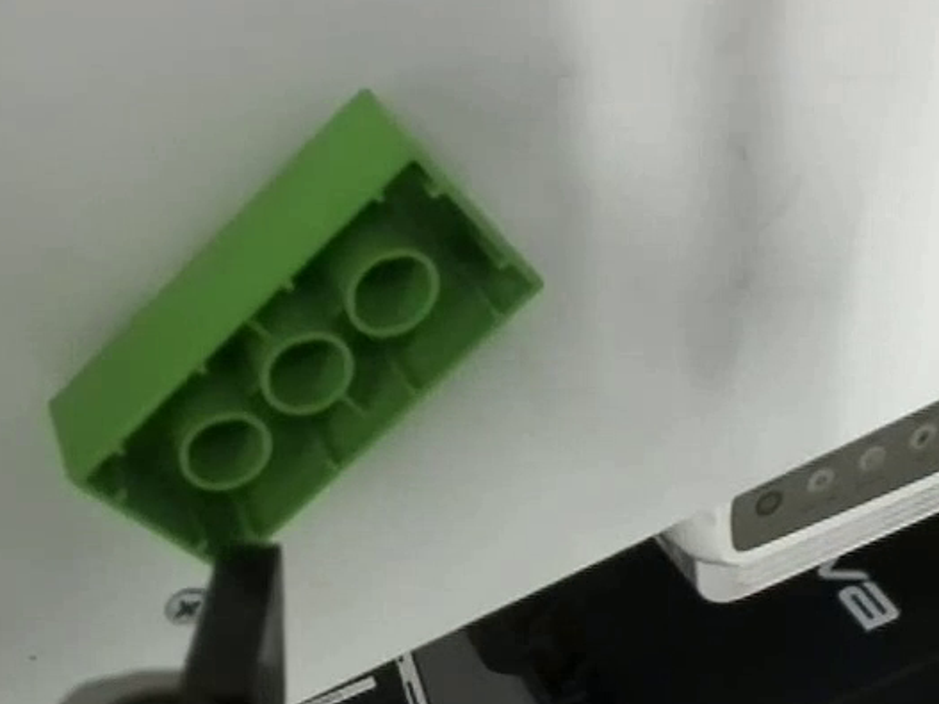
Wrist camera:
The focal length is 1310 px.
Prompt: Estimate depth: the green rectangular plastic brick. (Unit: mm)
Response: ~177 millimetres

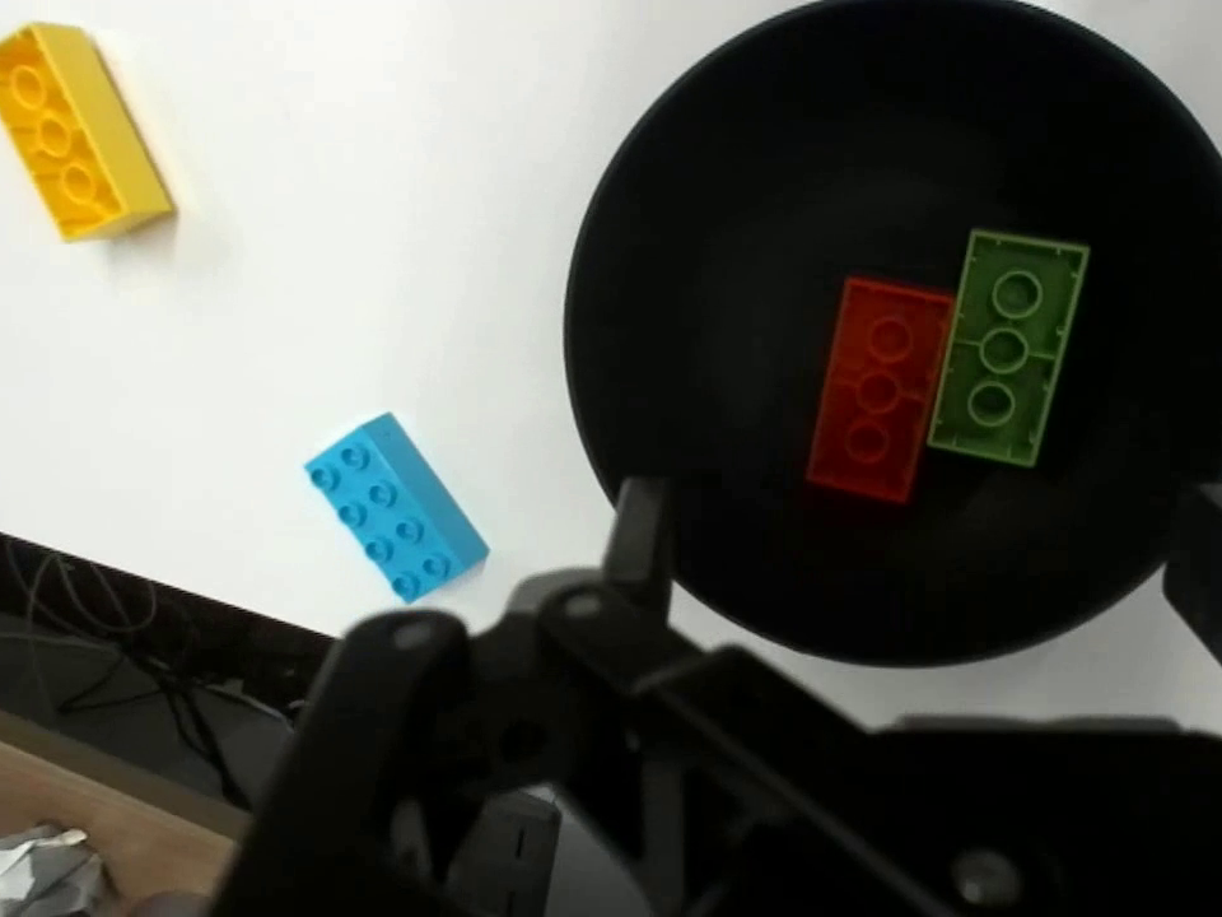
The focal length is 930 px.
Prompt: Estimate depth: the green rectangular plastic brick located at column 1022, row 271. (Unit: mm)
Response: ~254 millimetres

